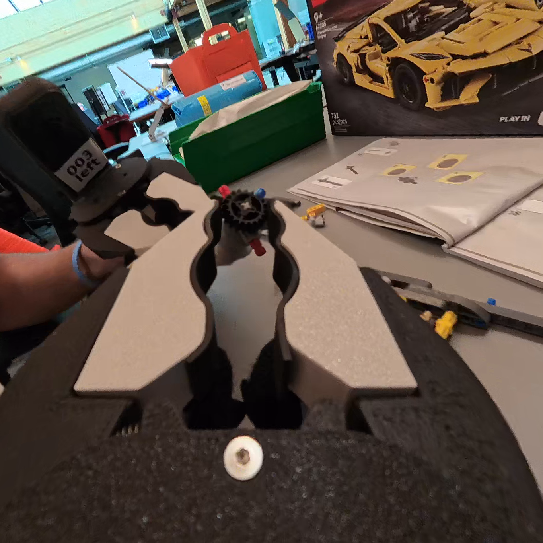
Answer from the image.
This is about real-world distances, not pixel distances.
Q1. distance between the point at <478, 168> and the point at <281, 344>? Tell me briefly.
A1. Roughly 37.4 cm.

Q2. how much farther is the point at <290, 33> compared to the point at <279, 454>
Tell me briefly.
A2. Around 421.7 cm, I think.

Q3. How far into the scene is the point at <253, 342>, counting from the camera? Tell me briefly.
A3. Estimated at 26.4 cm.

Q4. Say the depth of the point at <520, 462>. Tell me briefly.
A4. Roughly 5.9 cm.

